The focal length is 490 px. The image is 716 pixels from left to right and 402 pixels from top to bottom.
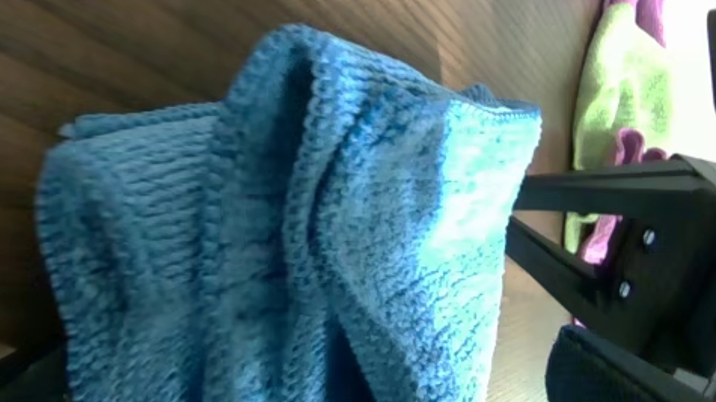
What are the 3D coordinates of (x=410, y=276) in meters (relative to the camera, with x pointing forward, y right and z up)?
(0.114, 0.012, -0.017)

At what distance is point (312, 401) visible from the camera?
0.097 m

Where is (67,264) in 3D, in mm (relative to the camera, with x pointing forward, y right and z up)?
(76, -47, -10)

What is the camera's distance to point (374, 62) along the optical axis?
0.294 feet

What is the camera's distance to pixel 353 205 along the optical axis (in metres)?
0.092

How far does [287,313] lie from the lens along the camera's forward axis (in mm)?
94

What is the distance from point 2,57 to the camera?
77 mm

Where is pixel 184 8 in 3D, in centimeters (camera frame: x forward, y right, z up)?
(10.5, -3.9, 4.3)

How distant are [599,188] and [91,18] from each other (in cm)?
16.5

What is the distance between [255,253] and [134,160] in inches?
1.04

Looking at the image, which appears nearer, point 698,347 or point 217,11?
point 217,11

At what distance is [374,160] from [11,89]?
0.065 m

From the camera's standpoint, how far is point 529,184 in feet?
0.632

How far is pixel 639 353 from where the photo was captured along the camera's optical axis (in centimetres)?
17.4

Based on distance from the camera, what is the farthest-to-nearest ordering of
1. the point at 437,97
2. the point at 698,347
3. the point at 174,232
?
the point at 698,347 → the point at 437,97 → the point at 174,232

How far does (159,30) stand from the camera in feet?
0.331

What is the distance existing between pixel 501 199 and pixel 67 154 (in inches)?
4.70

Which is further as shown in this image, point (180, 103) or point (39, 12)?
point (180, 103)

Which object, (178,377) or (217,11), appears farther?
(217,11)

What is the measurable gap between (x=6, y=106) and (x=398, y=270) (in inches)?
3.22

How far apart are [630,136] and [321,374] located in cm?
43.0

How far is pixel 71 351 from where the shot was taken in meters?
0.080

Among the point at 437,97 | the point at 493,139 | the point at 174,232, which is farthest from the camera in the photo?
the point at 493,139
